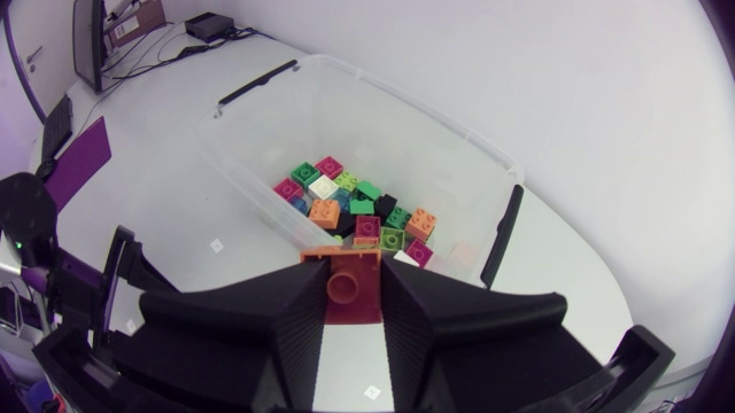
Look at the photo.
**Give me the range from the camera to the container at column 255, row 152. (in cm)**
The container at column 255, row 152 sits about 29.6 cm away.

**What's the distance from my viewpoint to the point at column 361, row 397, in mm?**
The camera is 241 mm from the point at column 361, row 397.

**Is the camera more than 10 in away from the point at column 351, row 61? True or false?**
true

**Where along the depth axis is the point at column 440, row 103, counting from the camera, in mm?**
The point at column 440, row 103 sits about 497 mm away.

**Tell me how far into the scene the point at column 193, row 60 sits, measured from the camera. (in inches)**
Around 23.7 in.

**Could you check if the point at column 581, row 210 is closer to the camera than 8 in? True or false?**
false

